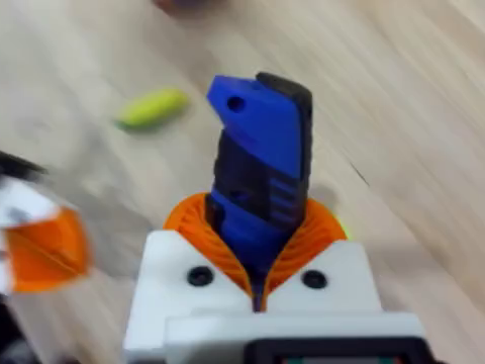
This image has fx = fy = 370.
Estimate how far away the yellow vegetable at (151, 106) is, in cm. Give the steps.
Actual size ≈ 3.5 cm
Edges: (147, 95), (157, 122)
Size in pixels = √((157 − 147)² + (122 − 95)²) = 29 px
Distance from the camera = focal length × actual size ÷ size in pixels = 370 × 3.5 ÷ 29 = 44.7 cm
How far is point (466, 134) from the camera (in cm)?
43.2
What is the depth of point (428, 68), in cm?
45.2
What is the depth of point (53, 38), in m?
0.535
